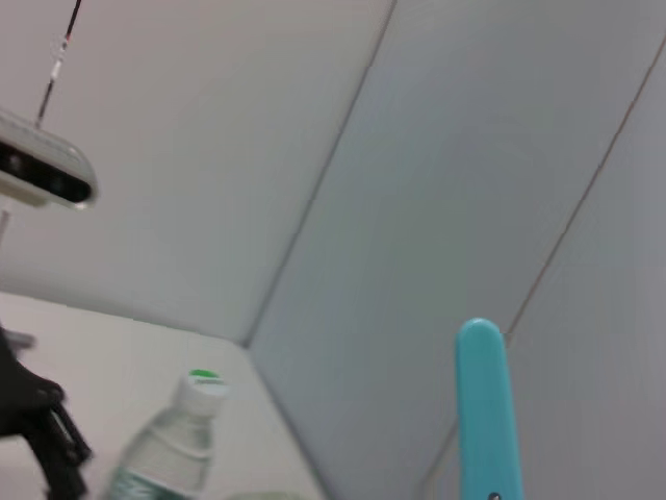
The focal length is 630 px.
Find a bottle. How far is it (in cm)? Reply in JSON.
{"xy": [173, 447], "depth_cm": 40.6}
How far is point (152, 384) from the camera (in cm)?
72.6
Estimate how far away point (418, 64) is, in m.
0.761
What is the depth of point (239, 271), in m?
0.892
